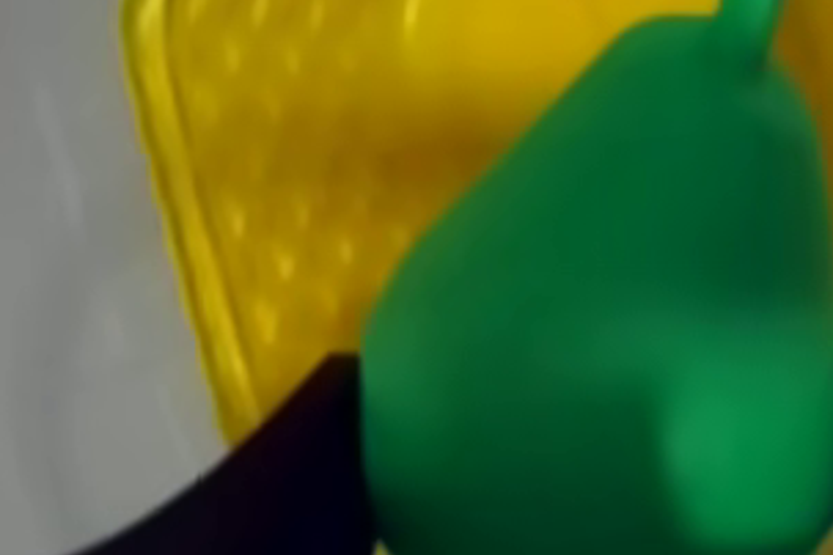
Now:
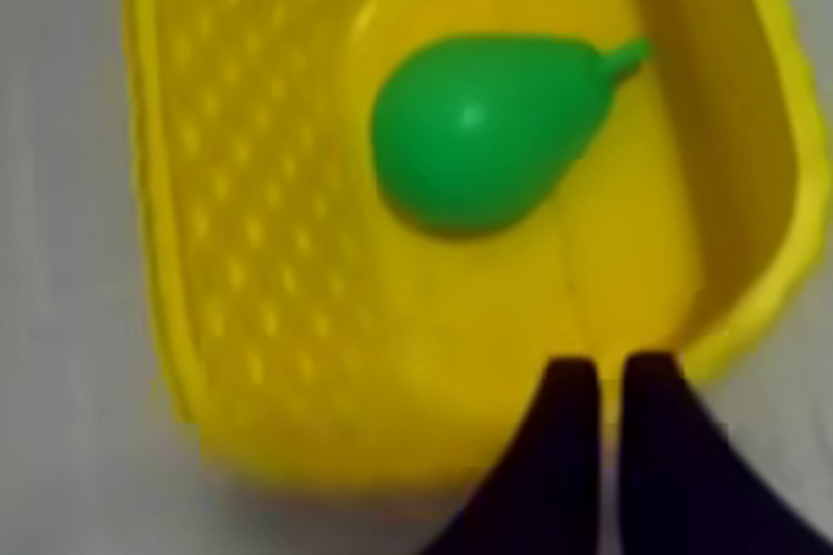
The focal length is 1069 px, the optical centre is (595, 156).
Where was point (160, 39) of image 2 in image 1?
[180, 100]
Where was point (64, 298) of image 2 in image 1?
[133, 315]
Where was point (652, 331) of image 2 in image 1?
hidden
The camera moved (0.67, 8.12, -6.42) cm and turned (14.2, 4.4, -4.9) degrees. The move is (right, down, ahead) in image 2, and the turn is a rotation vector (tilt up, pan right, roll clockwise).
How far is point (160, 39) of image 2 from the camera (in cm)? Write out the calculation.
Same point in image 1: (180, 100)
Lens distortion: too large to triangulate
Depth by eye: about 33.3 cm
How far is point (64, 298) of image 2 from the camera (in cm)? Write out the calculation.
Same point in image 1: (133, 315)
Lens distortion: too large to triangulate
Depth by eye: about 43.0 cm
